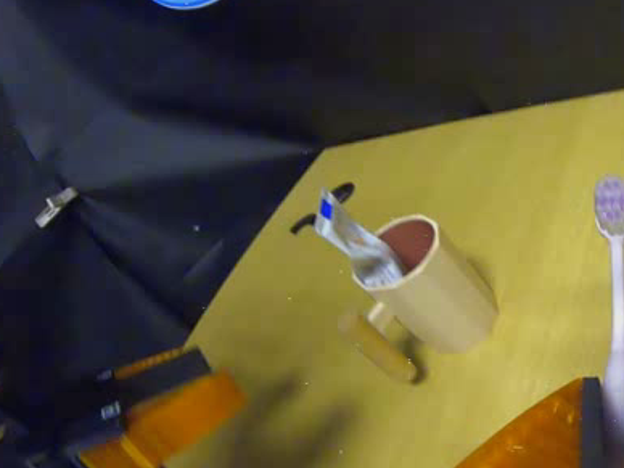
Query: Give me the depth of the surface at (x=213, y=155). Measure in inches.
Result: Somewhere near 35.3 in.
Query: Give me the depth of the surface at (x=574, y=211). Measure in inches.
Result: Somewhere near 16.0 in.
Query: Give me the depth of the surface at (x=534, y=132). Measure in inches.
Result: Somewhere near 21.0 in.
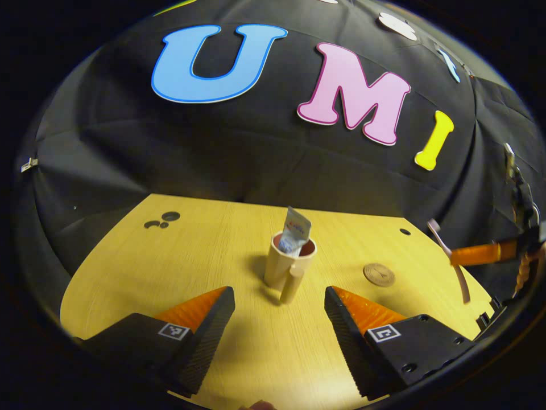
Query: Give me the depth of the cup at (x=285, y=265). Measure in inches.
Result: Somewhere near 10.2 in.
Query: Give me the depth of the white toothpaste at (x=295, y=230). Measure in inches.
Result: Somewhere near 9.9 in.
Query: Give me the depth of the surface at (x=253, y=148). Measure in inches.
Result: Somewhere near 18.5 in.
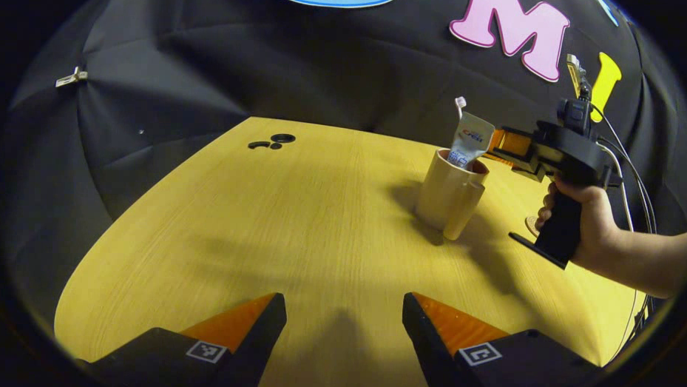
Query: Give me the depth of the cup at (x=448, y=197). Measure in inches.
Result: Somewhere near 11.0 in.
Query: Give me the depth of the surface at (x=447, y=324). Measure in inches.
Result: Somewhere near 3.8 in.
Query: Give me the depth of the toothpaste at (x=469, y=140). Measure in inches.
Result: Somewhere near 9.9 in.
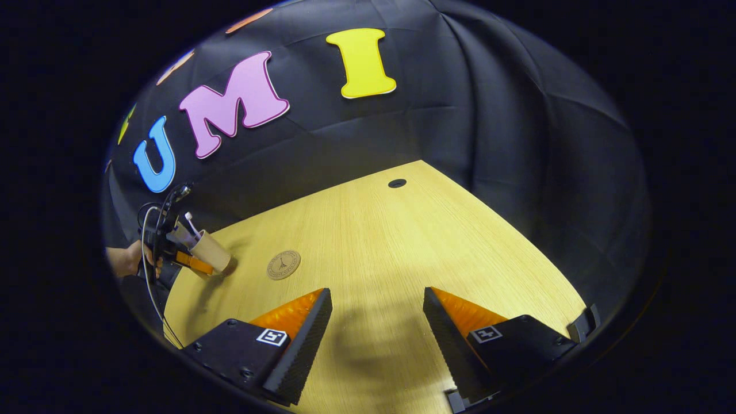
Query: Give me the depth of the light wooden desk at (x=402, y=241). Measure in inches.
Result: Somewhere near 12.2 in.
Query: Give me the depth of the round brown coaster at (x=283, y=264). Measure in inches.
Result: Somewhere near 13.3 in.
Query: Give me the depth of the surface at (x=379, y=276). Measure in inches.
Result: Somewhere near 10.3 in.
